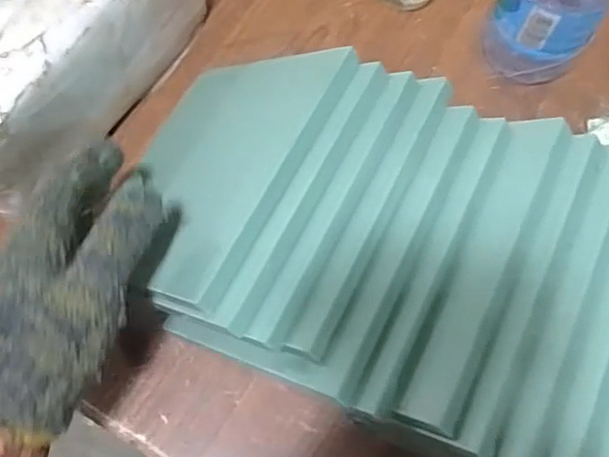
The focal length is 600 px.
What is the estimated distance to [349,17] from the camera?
1.559 ft

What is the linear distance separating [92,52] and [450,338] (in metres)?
0.26

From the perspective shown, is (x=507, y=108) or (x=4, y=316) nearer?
(x=4, y=316)

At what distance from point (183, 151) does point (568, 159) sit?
0.22 meters

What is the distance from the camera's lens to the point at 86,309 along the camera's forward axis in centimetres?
26.1

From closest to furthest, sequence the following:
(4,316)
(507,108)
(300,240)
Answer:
(4,316) < (300,240) < (507,108)

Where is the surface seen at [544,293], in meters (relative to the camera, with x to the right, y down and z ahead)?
(0.111, 0.030, 0.292)

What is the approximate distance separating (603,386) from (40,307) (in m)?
0.25

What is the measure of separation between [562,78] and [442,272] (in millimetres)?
242

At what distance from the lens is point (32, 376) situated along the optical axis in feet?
0.85

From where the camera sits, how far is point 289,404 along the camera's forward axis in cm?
36.6

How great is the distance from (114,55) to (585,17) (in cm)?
30.0

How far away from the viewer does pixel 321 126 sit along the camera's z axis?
33.1cm

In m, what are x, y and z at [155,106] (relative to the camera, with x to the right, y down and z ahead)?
(-0.110, -0.089, 0.429)

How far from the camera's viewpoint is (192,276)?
0.981 feet

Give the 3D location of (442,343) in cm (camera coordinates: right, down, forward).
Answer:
(6.3, 5.3, 28.7)

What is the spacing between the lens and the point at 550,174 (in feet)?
1.03

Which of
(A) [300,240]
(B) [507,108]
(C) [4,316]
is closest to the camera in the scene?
(C) [4,316]

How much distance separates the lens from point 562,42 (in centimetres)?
40.9

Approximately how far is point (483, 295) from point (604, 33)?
0.954ft

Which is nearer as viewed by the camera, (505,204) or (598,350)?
(598,350)

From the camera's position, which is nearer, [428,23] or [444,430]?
[444,430]

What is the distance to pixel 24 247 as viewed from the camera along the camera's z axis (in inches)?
10.71
